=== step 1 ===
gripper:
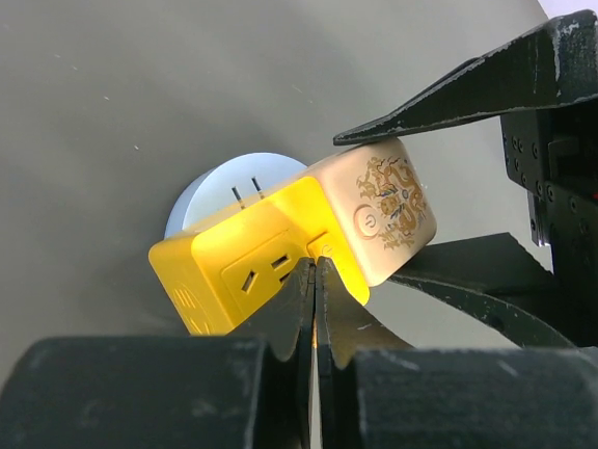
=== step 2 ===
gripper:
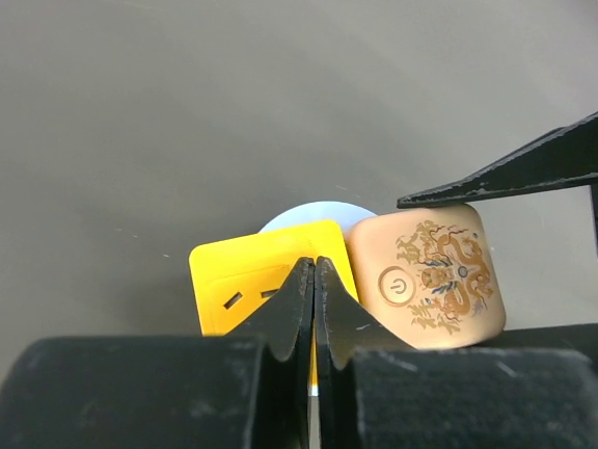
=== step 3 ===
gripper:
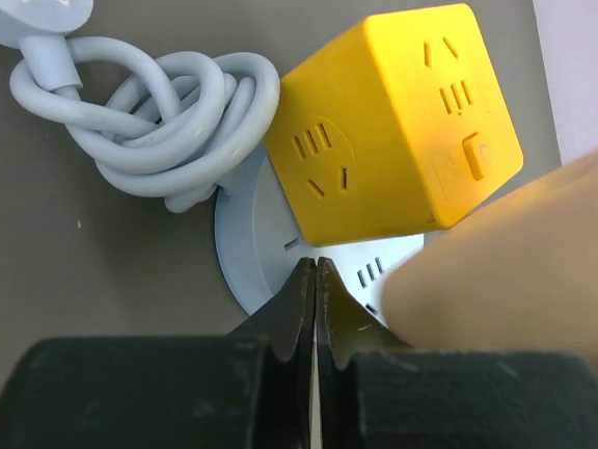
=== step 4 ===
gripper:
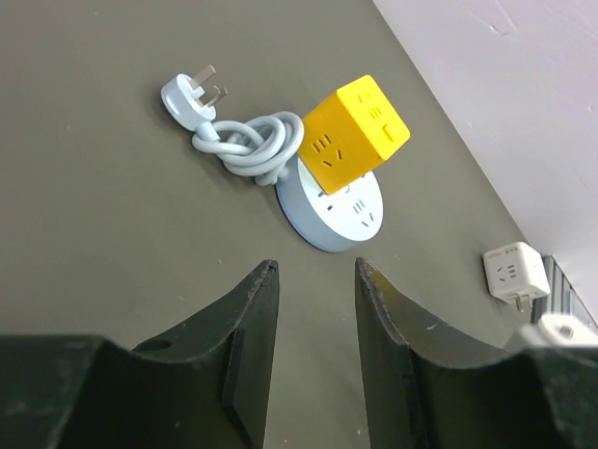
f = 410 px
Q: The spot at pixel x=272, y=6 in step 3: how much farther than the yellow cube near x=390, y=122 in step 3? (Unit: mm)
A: 75 millimeters farther.
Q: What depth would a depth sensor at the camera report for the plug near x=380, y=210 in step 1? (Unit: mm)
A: Around 179 millimeters.
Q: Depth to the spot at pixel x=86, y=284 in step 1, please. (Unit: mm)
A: The camera is 192 millimeters from the spot at pixel x=86, y=284 in step 1.
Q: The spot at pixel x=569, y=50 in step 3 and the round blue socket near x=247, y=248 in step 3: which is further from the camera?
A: It's the spot at pixel x=569, y=50 in step 3.
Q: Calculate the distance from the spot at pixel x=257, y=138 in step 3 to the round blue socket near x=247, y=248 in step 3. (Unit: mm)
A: About 47 millimeters apart.
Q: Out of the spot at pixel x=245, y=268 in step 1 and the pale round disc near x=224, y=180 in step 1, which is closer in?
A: Should be the spot at pixel x=245, y=268 in step 1.
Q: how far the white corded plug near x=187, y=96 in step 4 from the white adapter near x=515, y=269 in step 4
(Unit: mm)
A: About 433 millimeters apart.
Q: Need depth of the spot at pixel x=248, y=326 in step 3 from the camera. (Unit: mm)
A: The camera is 87 millimeters from the spot at pixel x=248, y=326 in step 3.
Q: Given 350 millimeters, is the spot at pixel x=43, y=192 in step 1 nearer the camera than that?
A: Yep
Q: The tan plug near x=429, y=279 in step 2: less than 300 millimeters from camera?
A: Yep
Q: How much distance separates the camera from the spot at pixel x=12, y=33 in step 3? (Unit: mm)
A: The depth is 103 millimeters.
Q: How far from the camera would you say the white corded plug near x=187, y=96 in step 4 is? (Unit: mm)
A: It's 269 millimeters away.
